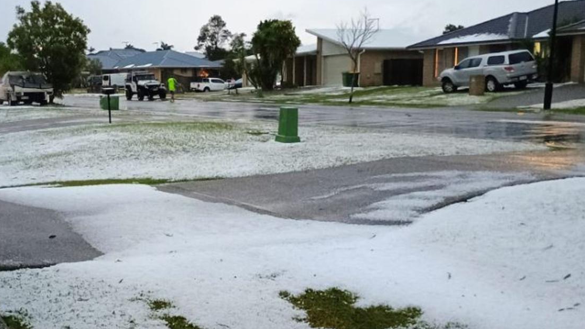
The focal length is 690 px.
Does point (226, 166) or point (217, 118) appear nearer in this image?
point (226, 166)

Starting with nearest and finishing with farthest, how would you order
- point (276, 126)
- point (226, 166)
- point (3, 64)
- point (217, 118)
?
1. point (226, 166)
2. point (276, 126)
3. point (217, 118)
4. point (3, 64)

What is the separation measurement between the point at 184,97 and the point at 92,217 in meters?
48.0

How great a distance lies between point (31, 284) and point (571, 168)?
776 centimetres

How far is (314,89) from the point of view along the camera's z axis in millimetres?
54302

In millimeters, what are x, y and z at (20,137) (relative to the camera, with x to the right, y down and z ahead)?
(-7039, -698, 17814)

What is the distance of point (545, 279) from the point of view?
494 cm

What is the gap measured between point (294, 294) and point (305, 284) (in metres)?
0.20

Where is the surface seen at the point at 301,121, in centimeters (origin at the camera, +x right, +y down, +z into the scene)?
(27, -136, 2178)

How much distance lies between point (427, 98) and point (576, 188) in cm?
3004

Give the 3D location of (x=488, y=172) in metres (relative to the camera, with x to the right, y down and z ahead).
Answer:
(2.66, 0.12, 9.53)

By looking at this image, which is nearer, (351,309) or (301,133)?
(351,309)

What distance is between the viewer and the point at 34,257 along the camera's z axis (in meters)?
5.69

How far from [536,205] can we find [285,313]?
2.92 meters

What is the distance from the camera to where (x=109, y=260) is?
5.63 meters

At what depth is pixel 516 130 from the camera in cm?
1690

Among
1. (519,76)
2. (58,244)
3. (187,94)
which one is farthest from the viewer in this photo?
(187,94)

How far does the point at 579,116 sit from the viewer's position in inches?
880

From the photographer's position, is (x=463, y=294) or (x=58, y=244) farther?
(x=58, y=244)

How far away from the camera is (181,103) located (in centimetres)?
4072

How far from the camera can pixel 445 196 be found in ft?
26.4

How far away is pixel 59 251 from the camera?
594 centimetres

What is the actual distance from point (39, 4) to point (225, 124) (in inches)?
881
